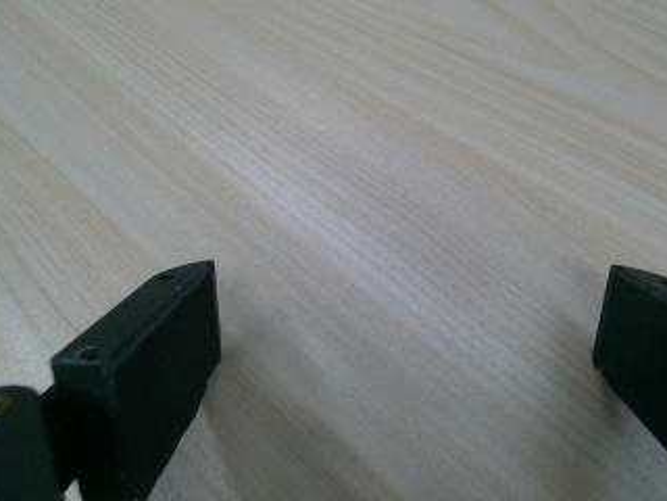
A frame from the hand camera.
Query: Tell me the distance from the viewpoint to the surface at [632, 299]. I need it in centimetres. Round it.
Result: 8
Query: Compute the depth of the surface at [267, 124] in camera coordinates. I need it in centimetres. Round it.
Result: 14
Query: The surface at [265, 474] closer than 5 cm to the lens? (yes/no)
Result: no
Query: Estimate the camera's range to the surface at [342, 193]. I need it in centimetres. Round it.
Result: 12
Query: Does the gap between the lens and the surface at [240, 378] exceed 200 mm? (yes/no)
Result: no
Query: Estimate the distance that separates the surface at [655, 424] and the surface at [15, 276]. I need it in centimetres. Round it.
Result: 14
